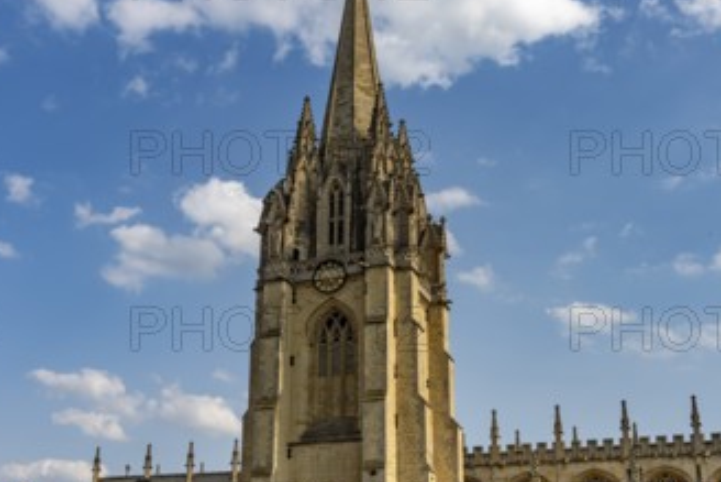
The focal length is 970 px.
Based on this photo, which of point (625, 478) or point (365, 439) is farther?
point (625, 478)

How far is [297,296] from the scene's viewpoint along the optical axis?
2101 inches

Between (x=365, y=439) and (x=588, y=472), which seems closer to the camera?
(x=365, y=439)

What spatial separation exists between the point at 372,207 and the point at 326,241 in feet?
12.6

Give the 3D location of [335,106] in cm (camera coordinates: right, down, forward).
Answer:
(-157, -831, 5996)

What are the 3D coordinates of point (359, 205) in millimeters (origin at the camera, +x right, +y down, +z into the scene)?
(-69, -1972, 54503)

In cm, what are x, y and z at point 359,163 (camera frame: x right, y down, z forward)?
(-7, -447, 5637)

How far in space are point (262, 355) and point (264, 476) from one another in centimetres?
651

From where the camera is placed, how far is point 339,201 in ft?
181

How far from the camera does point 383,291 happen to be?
50025mm

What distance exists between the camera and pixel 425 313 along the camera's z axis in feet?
179

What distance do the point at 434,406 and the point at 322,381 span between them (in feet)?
20.5

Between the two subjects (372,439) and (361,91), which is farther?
(361,91)

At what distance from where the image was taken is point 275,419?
162 feet

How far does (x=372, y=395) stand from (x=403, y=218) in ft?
34.1

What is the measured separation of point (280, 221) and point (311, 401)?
1019cm

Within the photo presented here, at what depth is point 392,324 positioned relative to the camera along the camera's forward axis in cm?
4964

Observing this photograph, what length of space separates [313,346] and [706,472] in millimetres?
23803

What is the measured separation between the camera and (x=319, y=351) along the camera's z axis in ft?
172

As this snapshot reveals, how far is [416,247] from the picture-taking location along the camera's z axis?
175 ft

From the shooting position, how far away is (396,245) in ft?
172
